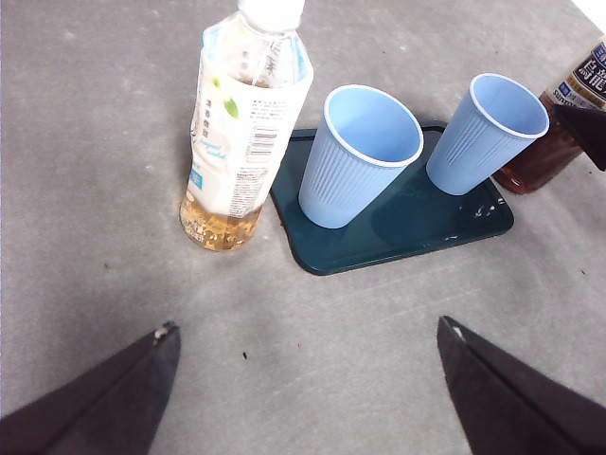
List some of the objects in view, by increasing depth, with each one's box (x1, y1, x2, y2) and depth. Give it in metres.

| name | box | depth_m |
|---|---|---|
| plastic tea bottle | [180, 0, 312, 250] | 0.228 |
| light blue cup | [298, 85, 423, 228] | 0.379 |
| plastic tea bottle | [493, 36, 606, 193] | 0.398 |
| dark green tray | [271, 123, 514, 275] | 0.437 |
| light blue cup | [426, 73, 549, 195] | 0.446 |

